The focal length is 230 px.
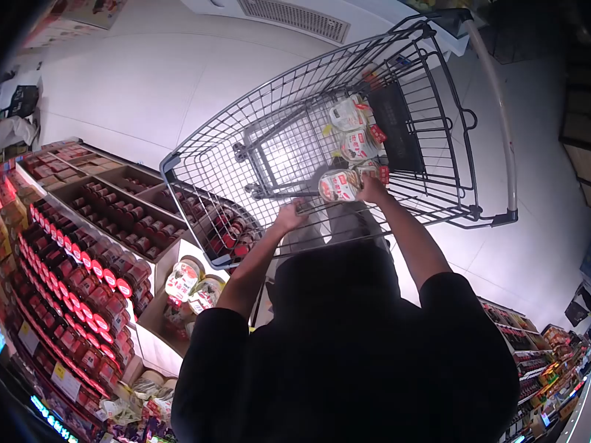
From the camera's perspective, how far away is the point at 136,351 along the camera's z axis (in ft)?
1.986

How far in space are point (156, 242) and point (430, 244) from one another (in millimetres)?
967

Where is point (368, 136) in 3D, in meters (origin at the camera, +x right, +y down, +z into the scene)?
(0.224, -0.269, 0.652)

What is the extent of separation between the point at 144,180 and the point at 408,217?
4.685 feet

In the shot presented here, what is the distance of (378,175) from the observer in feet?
2.281

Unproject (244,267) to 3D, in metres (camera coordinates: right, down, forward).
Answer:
(-0.112, 0.097, 0.479)

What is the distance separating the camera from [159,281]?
0.706m

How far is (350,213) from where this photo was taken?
0.713 metres

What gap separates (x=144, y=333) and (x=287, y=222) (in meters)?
0.611

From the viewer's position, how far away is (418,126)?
476 mm

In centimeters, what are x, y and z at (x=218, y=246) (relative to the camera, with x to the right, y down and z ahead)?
(-25.6, 8.1, 72.3)

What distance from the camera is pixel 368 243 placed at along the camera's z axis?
0.569 m

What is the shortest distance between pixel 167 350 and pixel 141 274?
0.260 metres

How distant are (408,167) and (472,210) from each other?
0.223m

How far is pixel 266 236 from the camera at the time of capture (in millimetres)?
566

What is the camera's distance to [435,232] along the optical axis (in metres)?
1.619

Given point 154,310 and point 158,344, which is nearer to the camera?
point 158,344

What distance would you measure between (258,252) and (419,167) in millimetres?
476

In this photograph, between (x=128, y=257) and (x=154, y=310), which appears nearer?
(x=128, y=257)

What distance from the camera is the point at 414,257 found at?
14.61 inches
